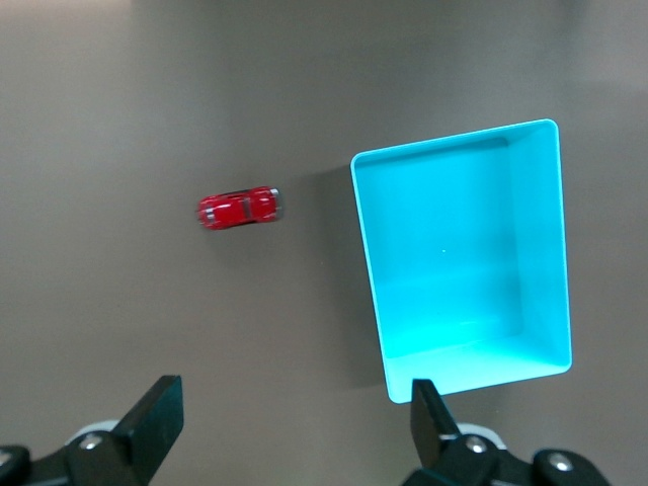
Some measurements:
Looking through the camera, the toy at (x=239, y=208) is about 0.470 m away.
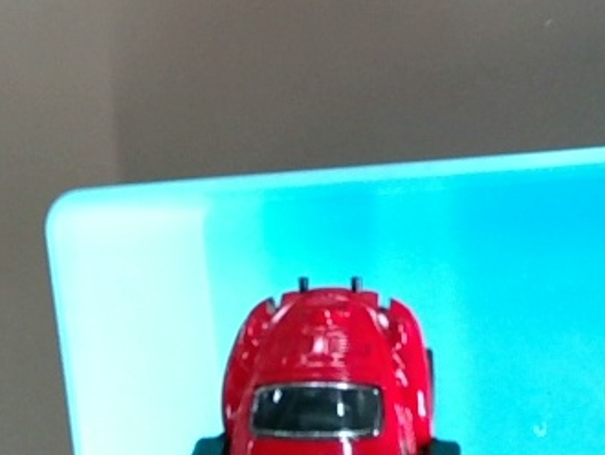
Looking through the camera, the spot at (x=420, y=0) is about 0.270 m away.
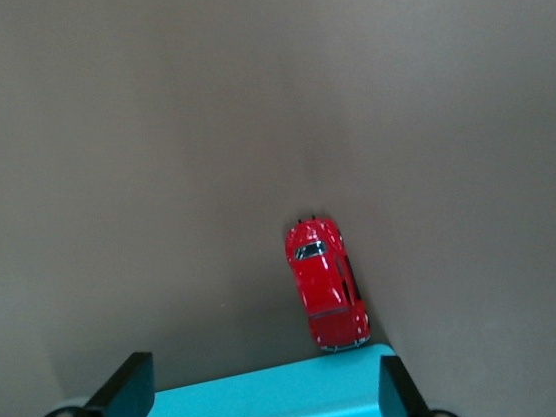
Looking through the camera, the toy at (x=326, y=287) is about 0.254 m away.
